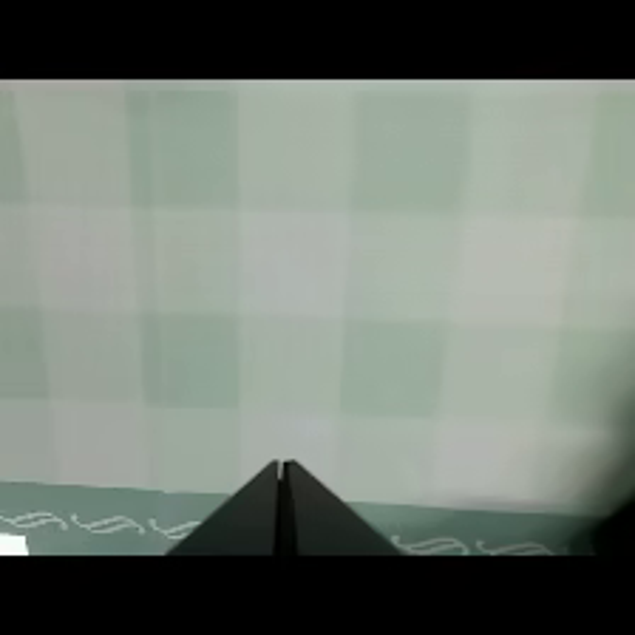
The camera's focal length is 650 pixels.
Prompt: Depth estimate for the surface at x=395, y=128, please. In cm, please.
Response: 24

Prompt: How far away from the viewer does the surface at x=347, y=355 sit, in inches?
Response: 11

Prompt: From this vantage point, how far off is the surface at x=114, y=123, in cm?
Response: 25

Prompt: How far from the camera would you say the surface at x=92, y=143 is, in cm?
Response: 25

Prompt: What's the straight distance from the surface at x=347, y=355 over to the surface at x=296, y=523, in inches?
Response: 5

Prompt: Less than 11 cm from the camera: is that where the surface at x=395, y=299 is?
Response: No

